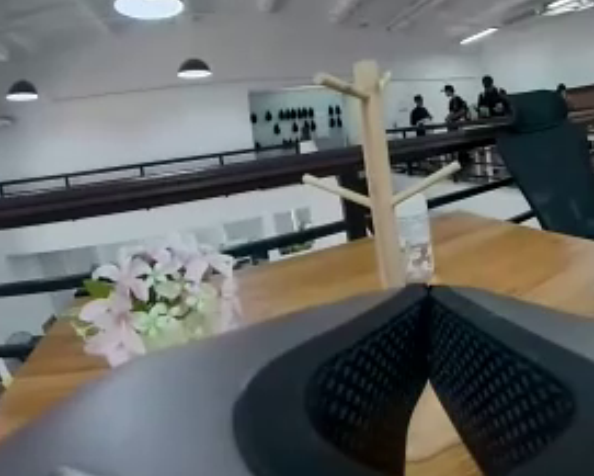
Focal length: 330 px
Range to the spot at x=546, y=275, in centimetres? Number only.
45.6

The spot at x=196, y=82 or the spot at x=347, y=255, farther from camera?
spot at x=196, y=82

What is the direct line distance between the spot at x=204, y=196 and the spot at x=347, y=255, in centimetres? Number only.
42.4

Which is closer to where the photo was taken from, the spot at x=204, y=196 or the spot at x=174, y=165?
spot at x=204, y=196

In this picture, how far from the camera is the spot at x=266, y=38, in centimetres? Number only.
576.4

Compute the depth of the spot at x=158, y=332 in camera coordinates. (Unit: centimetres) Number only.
38.6

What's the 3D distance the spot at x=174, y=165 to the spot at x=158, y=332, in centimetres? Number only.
645.9

